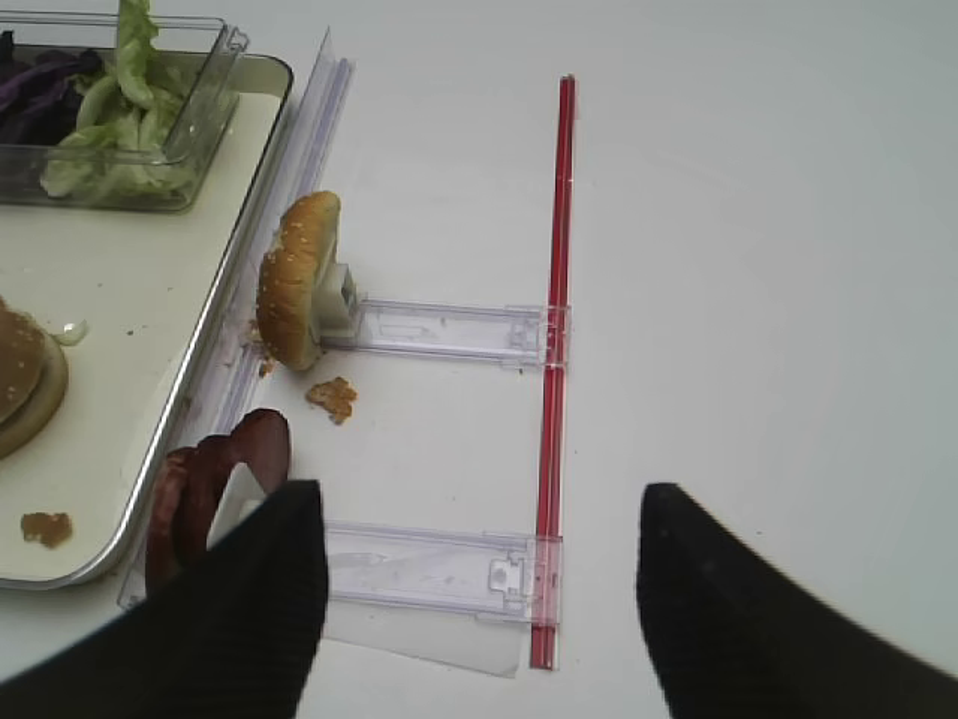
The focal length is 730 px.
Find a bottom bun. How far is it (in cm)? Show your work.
Position in the image: (32, 418)
Endpoints: (11, 452), (62, 351)
Apparent span = sqrt((62 - 11)**2 + (452 - 351)**2) = 113 px
Real span ~ 5.6 cm
Distance from the camera = focal length * real span / apparent span = 730 * 5.6 / 113 = 36.2 cm
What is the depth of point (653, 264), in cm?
42.9
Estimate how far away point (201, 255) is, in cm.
43.3
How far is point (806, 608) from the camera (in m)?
0.080
